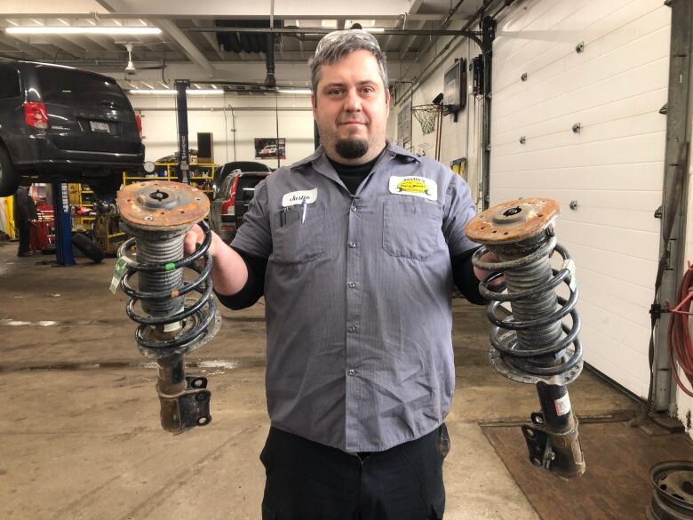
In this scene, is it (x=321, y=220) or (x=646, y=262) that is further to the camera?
(x=646, y=262)

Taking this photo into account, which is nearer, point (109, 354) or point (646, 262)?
point (646, 262)

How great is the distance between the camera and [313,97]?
1495 mm

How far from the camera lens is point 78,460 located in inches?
109

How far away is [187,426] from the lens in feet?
4.07

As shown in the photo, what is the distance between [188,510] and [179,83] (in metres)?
10.3

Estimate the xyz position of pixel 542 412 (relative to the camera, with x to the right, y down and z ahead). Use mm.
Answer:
(456, 356, 1201)

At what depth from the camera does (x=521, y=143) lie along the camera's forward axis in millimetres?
5129

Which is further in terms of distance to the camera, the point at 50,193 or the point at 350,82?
the point at 50,193

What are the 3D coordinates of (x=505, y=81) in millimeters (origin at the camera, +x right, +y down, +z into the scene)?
(1696, -1899, 5484)

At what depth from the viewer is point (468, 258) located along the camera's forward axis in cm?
145

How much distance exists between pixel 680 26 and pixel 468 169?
4.11m

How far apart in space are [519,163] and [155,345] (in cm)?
474

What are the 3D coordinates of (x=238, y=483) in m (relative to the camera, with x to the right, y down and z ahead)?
(-0.53, 1.10, 2.54)

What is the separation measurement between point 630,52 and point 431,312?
2.91m

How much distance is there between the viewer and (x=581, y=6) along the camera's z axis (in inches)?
154

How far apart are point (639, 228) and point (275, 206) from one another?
2744mm

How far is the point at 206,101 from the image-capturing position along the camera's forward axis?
15859 mm

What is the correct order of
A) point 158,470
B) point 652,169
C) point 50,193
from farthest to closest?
1. point 50,193
2. point 652,169
3. point 158,470

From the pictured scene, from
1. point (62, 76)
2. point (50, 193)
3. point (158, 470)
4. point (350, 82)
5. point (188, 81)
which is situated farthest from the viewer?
point (50, 193)

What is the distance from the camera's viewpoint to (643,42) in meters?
3.17

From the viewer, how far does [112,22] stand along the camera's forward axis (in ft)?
31.2

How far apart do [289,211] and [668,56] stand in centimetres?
270
